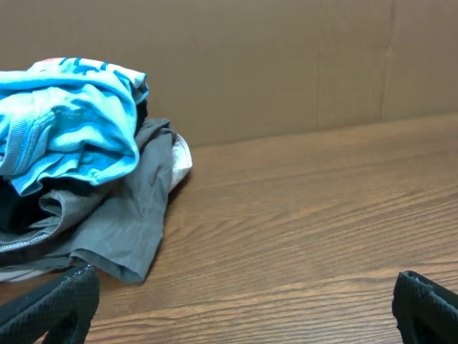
**Question:** The grey garment seen at <114, 239>: nearer than 0.1 m to the end effector's fingertips? Answer yes or no.
**Answer:** no

